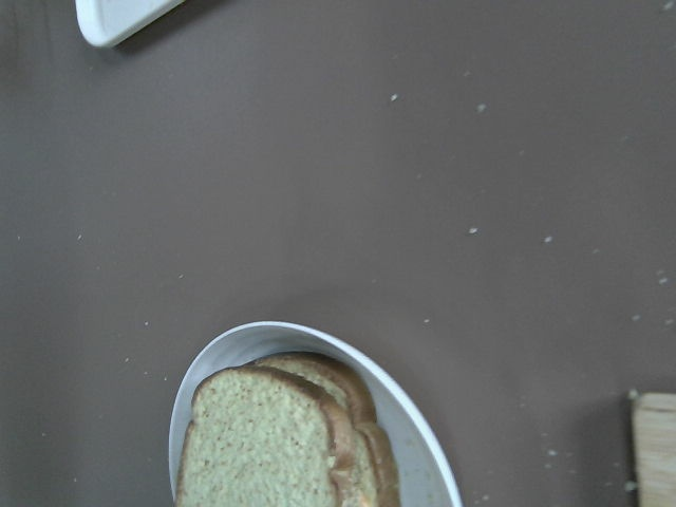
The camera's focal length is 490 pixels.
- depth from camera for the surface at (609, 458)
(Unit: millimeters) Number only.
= 201
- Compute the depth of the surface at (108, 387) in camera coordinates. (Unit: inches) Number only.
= 15.9
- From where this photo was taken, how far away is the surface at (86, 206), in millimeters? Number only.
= 403
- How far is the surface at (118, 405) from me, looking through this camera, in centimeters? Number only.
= 39.7
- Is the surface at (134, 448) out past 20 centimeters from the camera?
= Yes.
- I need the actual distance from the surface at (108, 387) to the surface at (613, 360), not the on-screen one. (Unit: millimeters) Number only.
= 372
